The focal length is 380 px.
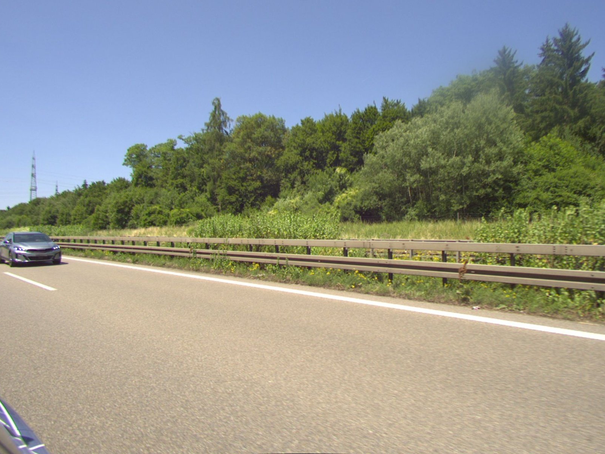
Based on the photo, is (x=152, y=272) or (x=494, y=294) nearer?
(x=494, y=294)

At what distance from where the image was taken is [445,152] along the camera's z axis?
120ft

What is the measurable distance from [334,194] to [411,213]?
13.3m

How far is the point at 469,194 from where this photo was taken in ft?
111

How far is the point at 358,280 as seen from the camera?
900 centimetres

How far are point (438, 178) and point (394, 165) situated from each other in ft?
26.5

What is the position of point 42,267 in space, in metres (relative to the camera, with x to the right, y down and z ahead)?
(-11.39, 1.73, 16.66)

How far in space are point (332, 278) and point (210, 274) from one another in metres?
4.84

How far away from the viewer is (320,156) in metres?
78.0

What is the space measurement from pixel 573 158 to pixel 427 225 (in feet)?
45.3

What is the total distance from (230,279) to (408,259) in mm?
5276

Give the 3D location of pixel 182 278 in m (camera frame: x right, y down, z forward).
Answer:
(-3.74, 1.56, 11.80)

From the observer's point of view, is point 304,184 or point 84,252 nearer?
point 84,252

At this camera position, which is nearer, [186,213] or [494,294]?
[494,294]

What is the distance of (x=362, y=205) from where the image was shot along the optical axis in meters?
41.9

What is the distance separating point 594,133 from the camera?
46.2 meters

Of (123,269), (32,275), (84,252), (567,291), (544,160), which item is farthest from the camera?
(544,160)

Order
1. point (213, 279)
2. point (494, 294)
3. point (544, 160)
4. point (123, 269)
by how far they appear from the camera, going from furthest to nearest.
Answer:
point (544, 160) → point (123, 269) → point (213, 279) → point (494, 294)

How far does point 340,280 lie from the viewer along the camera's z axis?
937 cm

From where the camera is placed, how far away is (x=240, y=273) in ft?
39.4

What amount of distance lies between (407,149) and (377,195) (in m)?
6.11

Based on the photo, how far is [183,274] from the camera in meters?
12.8

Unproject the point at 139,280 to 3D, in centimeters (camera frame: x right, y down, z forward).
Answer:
(-498, 158, 1159)
